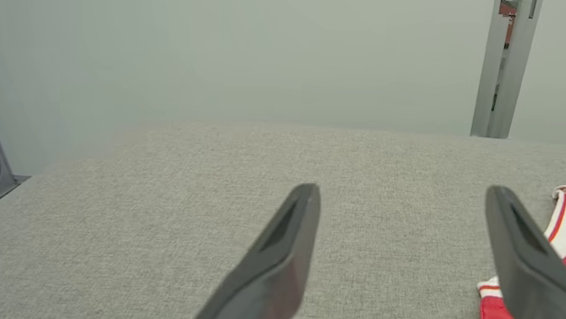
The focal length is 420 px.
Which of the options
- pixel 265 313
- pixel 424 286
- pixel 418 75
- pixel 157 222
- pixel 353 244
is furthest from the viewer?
pixel 418 75

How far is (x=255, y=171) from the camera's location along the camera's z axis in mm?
392

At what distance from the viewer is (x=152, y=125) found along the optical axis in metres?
0.531

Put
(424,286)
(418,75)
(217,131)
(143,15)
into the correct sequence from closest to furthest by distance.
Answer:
(424,286), (217,131), (418,75), (143,15)

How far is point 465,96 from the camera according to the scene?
0.721m

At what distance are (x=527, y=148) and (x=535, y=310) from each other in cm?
41.6

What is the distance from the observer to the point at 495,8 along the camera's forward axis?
2.103 feet

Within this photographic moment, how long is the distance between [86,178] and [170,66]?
45.8cm

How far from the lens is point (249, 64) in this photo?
2.607 ft

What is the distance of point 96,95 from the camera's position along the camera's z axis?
900mm

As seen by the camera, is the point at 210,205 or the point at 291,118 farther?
the point at 291,118

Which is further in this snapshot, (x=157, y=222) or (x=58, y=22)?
(x=58, y=22)

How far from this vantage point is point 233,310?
2.86 inches

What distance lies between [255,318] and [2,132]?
1087 millimetres

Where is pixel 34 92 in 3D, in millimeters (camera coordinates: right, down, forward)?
(-475, -129, 930)

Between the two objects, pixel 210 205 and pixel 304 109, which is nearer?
pixel 210 205

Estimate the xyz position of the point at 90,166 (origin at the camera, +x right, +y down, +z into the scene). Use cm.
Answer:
(-17.8, 0.8, 44.0)

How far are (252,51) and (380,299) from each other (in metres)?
0.616

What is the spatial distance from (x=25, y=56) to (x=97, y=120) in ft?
0.534

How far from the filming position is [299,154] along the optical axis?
418 millimetres

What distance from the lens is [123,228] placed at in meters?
0.337

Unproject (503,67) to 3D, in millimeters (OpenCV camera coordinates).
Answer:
(395, -171, 686)
